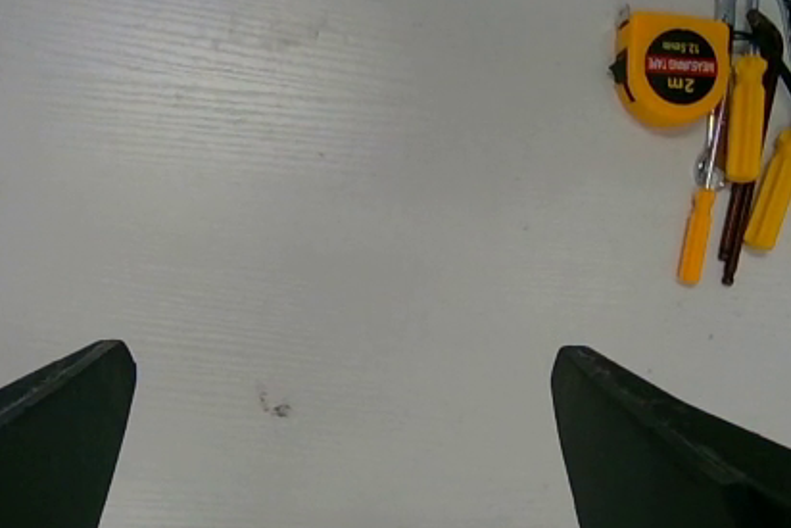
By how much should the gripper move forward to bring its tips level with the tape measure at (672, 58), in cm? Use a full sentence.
The along-axis distance from the fingertips to the tape measure at (672, 58) works out to 24.6 cm.
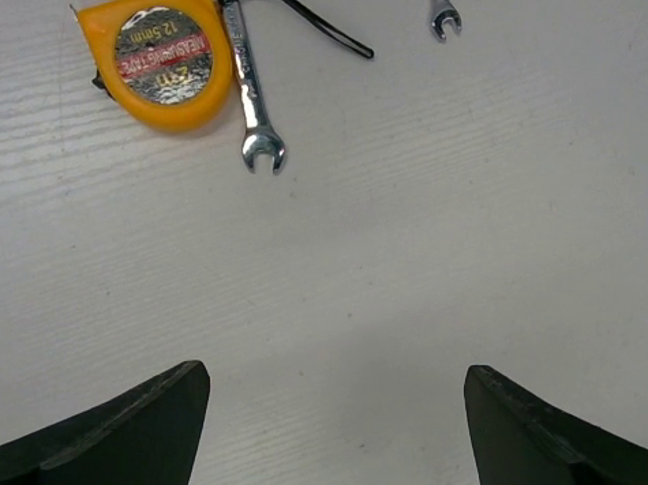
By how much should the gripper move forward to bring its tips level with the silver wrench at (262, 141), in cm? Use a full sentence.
The along-axis distance from the fingertips to the silver wrench at (262, 141) works out to 14.4 cm.
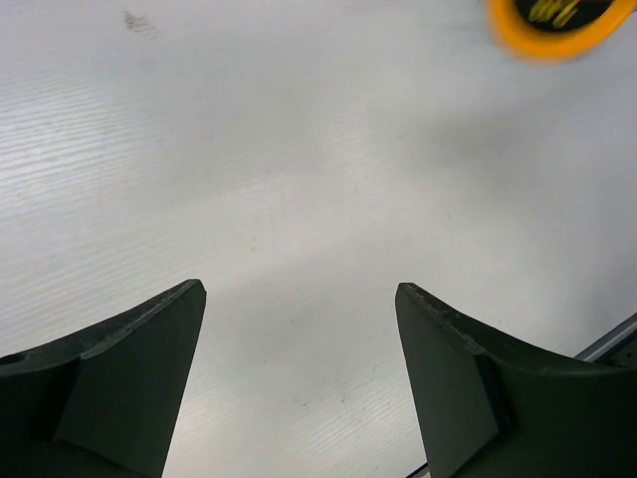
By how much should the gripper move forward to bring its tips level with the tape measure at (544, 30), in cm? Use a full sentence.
The along-axis distance from the fingertips to the tape measure at (544, 30) works out to 32.6 cm.
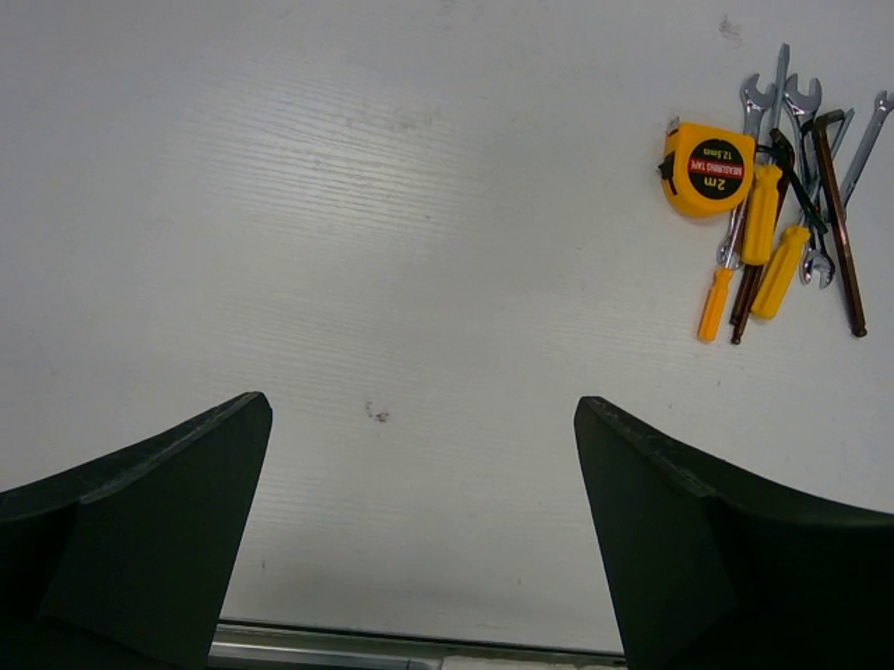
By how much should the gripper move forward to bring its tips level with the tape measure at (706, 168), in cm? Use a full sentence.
The along-axis distance from the fingertips to the tape measure at (706, 168) works out to 22.9 cm.
